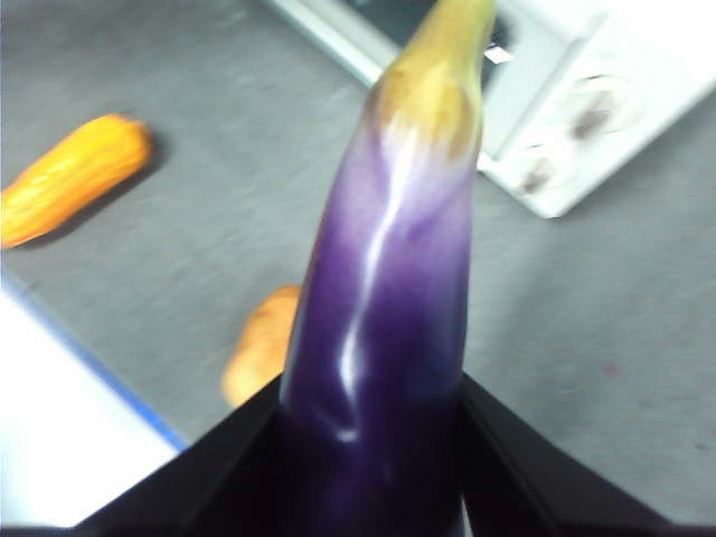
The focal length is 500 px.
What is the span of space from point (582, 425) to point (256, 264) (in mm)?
282

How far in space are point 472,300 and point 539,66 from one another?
7.21 inches

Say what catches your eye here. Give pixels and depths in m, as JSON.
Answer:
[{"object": "mottled dark grey table", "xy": [627, 337], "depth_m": 0.414}, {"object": "glossy purple eggplant", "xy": [386, 303], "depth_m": 0.082}]

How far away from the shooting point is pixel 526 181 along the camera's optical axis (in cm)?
38.1

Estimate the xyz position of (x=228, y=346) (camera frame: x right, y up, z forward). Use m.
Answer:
(-0.104, -0.060, 0.380)

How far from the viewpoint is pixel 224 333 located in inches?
15.03

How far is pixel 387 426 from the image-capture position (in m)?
0.08

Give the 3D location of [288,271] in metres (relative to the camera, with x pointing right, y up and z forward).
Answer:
(-0.063, -0.003, 0.401)

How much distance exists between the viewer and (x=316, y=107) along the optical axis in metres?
0.45

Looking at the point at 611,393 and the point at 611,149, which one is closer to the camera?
the point at 611,149

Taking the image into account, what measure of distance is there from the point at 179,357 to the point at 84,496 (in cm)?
10.7

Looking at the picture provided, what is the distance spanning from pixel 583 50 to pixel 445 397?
25.2 cm

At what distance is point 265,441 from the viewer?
9.4cm

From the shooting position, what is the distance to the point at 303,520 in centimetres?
8.2

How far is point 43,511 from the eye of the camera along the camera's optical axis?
13.16 inches

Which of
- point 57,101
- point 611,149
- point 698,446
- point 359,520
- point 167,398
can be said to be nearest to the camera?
point 359,520

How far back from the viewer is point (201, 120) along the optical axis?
43.2 cm

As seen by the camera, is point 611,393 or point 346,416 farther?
point 611,393
